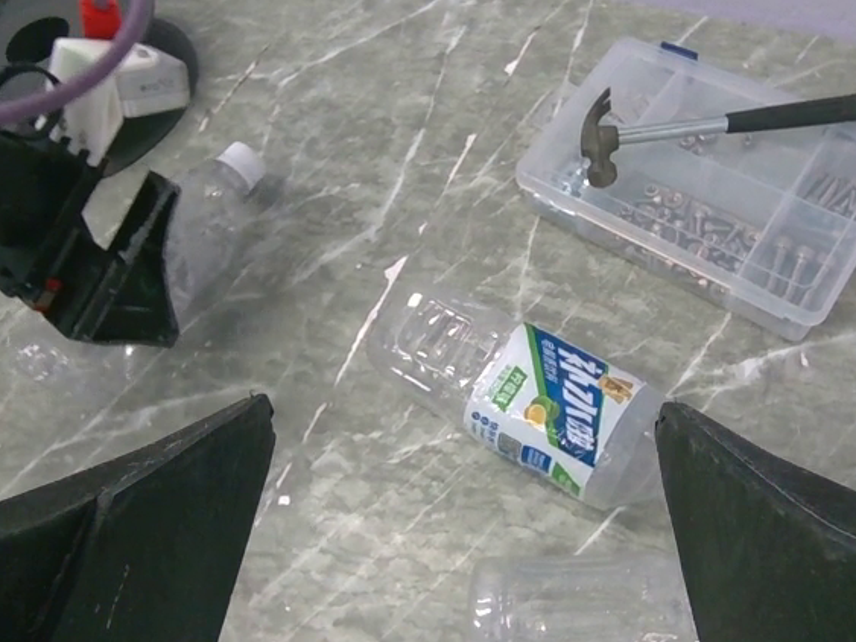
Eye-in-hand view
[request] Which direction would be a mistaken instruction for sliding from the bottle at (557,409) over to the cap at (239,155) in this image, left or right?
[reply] right
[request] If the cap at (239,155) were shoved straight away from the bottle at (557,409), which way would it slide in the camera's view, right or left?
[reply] left
